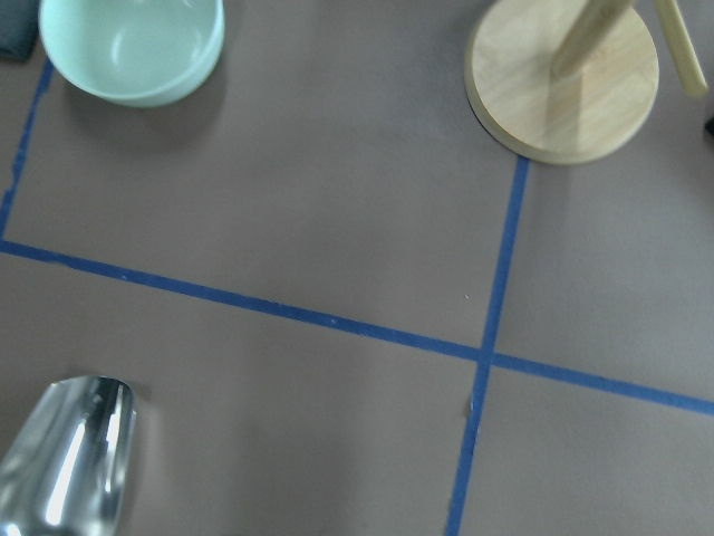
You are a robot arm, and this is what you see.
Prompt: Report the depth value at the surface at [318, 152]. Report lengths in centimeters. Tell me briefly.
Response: Roughly 41.6 centimetres.

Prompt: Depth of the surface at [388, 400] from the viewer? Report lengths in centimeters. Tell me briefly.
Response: Its depth is about 39.1 centimetres.

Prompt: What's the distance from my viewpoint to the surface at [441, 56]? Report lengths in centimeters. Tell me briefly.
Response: Maybe 42.2 centimetres.

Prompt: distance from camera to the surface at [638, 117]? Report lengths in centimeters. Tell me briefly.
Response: Estimated at 39.9 centimetres.

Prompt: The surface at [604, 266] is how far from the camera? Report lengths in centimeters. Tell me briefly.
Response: Estimated at 39.7 centimetres.

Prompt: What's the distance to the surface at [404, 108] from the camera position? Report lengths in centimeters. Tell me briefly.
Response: 41.8 centimetres.

